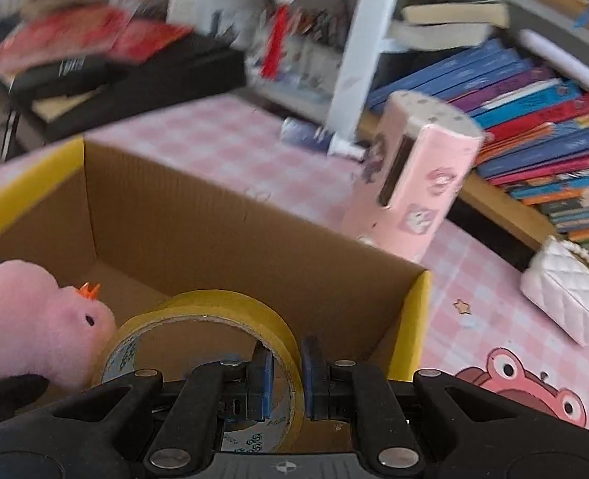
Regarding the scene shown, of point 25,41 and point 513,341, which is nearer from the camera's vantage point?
point 513,341

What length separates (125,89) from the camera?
0.490 metres

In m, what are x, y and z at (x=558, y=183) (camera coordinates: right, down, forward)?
(0.352, -0.078, 0.428)

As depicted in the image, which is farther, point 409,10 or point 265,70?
point 265,70

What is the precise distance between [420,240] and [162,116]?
39.1 centimetres

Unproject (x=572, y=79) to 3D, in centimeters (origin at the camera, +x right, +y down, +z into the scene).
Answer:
(35.0, -20.3, 36.4)

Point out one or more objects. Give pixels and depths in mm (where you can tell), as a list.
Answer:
- plush toy [28,324]
- white quilted purse [568,298]: 334 mm
- box [417,324]: 170 mm
- yellow tape roll [220,311]: 116 mm

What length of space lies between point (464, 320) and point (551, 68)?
34.2 cm

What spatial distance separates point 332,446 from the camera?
0.722 ft

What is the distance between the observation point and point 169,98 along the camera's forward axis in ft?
1.753

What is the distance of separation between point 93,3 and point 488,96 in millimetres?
922

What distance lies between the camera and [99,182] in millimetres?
241

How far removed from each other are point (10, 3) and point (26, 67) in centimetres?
188.8

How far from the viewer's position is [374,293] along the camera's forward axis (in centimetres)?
21.7

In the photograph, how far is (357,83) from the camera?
18.79 inches

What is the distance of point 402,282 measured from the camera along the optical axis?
8.12 inches

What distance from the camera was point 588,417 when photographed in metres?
0.277

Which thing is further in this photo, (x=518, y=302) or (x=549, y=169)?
(x=549, y=169)
